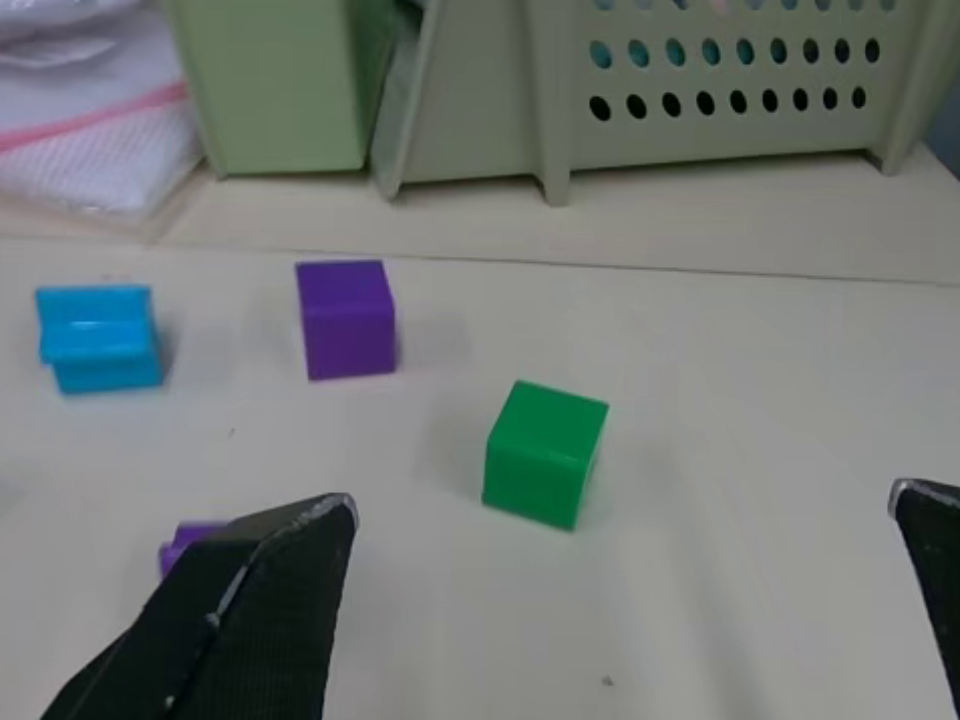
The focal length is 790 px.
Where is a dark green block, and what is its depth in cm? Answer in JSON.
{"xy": [546, 455], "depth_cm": 20.9}
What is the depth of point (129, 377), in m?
0.24
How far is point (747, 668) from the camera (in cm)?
20.1
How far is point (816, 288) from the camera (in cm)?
33.9
